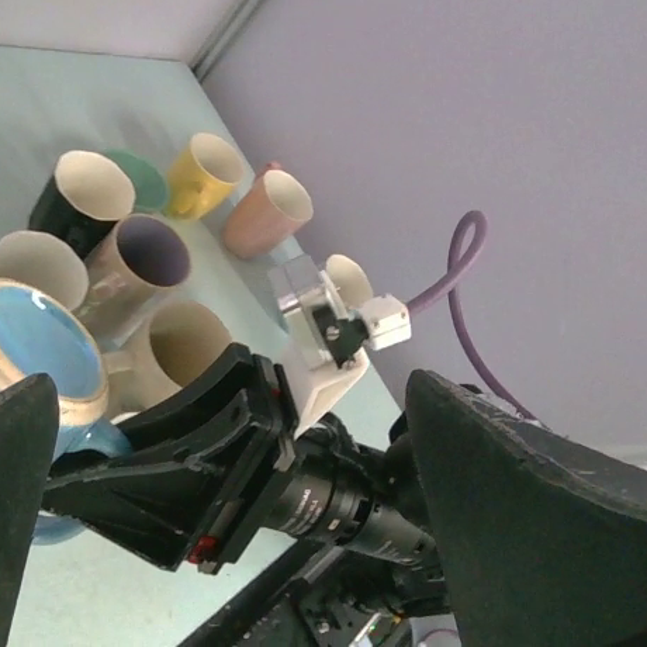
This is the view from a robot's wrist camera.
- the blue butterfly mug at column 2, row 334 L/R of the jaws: left
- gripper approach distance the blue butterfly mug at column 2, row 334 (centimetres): 7.3
